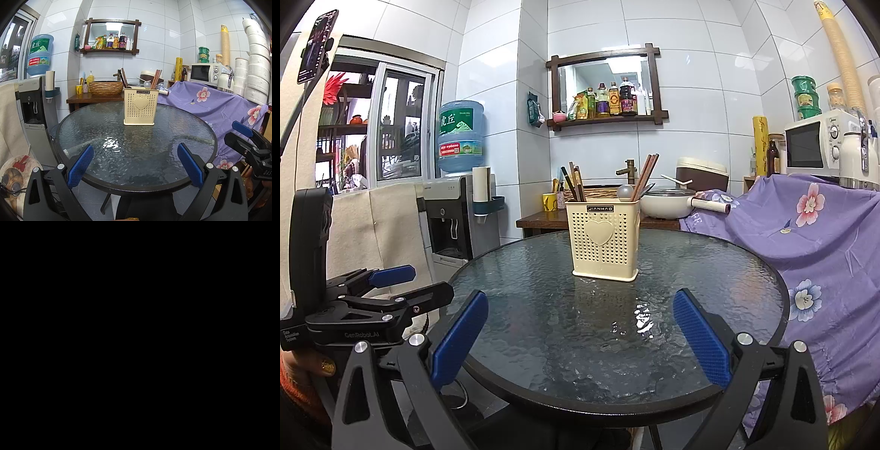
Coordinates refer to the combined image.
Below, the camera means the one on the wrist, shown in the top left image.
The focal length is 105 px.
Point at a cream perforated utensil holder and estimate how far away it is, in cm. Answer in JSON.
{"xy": [139, 108], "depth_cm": 42.4}
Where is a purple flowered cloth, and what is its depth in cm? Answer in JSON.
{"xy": [212, 108], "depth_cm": 67.7}
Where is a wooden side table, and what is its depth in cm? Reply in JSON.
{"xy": [95, 98], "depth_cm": 91.1}
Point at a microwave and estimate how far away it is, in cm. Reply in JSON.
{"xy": [206, 72], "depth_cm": 87.5}
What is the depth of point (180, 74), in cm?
129.6
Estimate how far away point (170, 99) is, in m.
0.968
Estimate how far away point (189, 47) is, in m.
1.141
